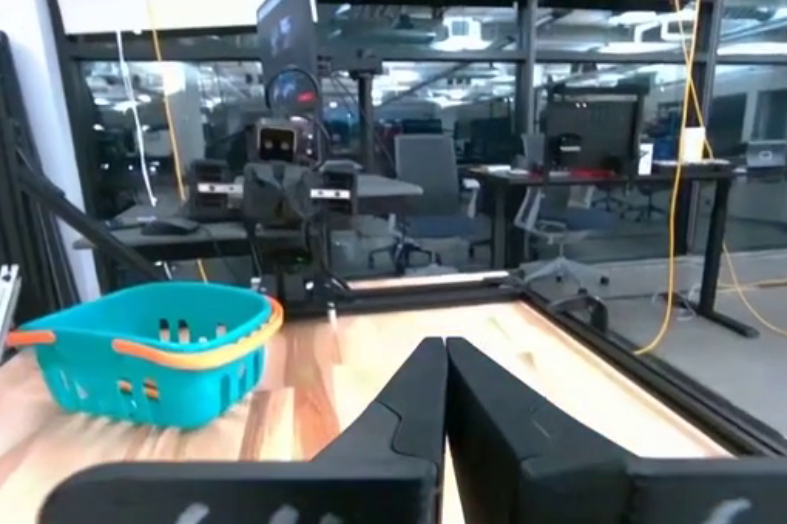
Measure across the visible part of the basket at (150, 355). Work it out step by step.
Physical span ≈ 20.9 cm
Edges: (36, 355), (263, 355)
Span in the image = 263 - 36 = 227 px
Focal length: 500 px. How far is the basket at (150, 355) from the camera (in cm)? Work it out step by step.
Depth = focal length * physical span / span in the image = 500 * 20.9 / 227 = 46.0 cm
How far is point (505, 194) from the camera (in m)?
3.38
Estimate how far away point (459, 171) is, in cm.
354.8
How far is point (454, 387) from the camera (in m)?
0.09
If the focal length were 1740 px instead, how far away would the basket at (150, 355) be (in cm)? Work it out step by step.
Depth = focal length * physical span / span in the image = 1740 * 20.9 / 227 = 160.2 cm
